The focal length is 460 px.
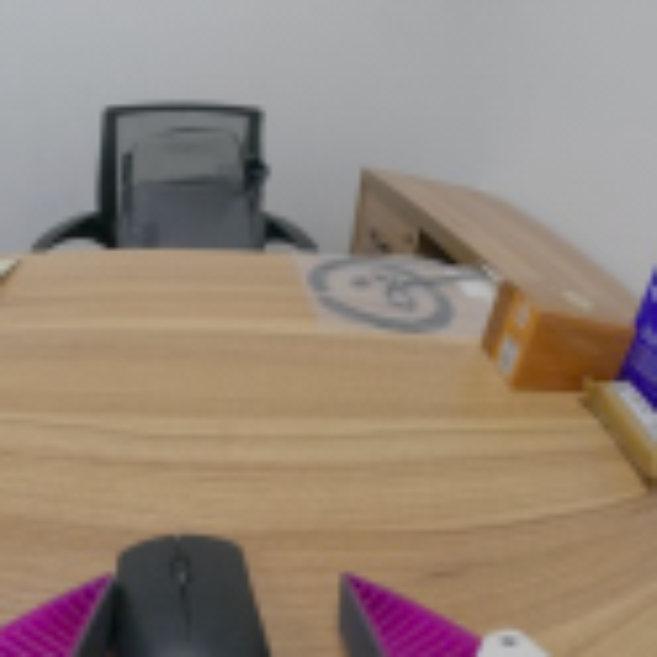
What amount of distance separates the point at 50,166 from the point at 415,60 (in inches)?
52.91

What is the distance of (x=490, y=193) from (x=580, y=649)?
56.71 inches

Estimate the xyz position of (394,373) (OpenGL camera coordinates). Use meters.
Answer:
(0.053, -0.034, -0.363)

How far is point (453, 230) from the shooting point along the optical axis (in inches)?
32.36

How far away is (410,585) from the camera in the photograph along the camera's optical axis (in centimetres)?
20.1

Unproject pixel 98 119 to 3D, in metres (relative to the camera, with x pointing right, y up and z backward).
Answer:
(-0.723, 0.751, -1.321)

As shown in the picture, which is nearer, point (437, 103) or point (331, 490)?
point (331, 490)

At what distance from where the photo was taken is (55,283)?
0.403m

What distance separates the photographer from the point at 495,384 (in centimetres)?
38.4

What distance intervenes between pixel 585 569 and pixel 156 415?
29.2cm

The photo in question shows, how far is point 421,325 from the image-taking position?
446 millimetres

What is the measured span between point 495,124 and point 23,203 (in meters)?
1.656

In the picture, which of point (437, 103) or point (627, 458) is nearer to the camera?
point (627, 458)

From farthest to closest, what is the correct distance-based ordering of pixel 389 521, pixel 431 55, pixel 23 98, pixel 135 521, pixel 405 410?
pixel 431 55
pixel 23 98
pixel 405 410
pixel 389 521
pixel 135 521

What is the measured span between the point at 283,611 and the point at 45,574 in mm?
113

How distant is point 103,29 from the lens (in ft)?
3.816

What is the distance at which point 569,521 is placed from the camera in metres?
0.260

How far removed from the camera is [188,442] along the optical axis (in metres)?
0.256

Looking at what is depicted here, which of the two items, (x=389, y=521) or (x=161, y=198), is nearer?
(x=389, y=521)

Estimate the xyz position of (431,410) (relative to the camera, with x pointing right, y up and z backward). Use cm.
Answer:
(7.7, -5.7, -33.2)

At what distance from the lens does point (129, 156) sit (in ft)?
3.205

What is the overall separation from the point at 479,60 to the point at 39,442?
1.745 meters

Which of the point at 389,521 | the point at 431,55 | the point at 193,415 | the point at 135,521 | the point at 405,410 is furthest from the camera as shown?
the point at 431,55
